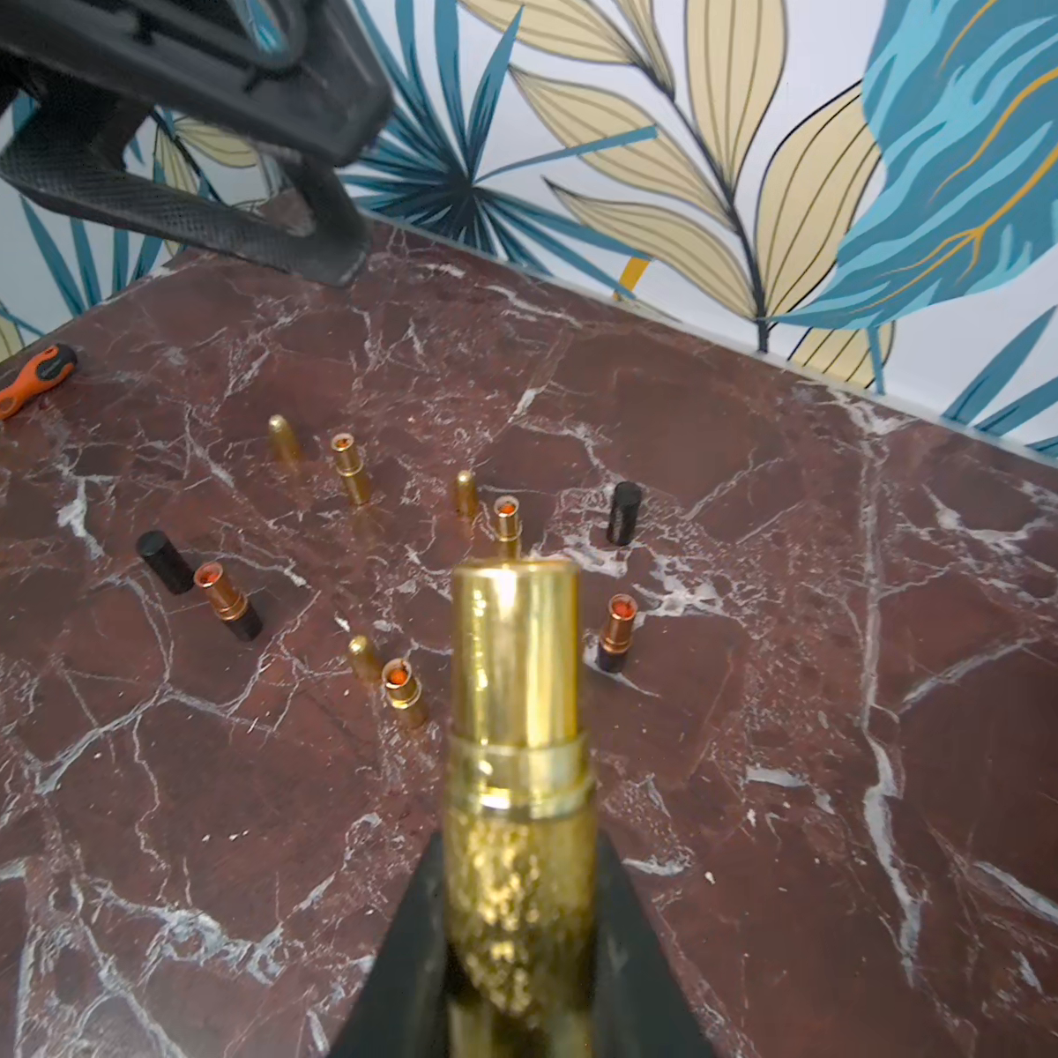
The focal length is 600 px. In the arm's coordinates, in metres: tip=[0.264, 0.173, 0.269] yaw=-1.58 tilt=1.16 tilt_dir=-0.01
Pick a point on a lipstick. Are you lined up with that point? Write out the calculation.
Lipstick: pixel (519, 716)
Where the gripper would land if it went straight down: (517, 861)
Gap right in the picture ~ 0.001 m
Gap up in the picture ~ 0.007 m
Picture right, in the arm's axes = (cos(yaw), sin(yaw)) = (cos(-1.58), sin(-1.58)) = (-0.009, -1.000)
Picture up, in the arm's axes = (-sin(yaw), cos(yaw)) = (1.000, -0.009)
Move = gap right * picture right + gap up * picture up = 0.001 * (-0.009, -1.000) + 0.007 * (1.000, -0.009) = (0.007, -0.001) m
Goal = tip + move = (0.264, 0.173) + (0.007, -0.001) = (0.271, 0.172) m
Distance to move = sqrt(0.007**2 + (-0.001)**2) = 0.007 m
Lined up (within 0.02 m)? 0.007 < 0.02, so yes
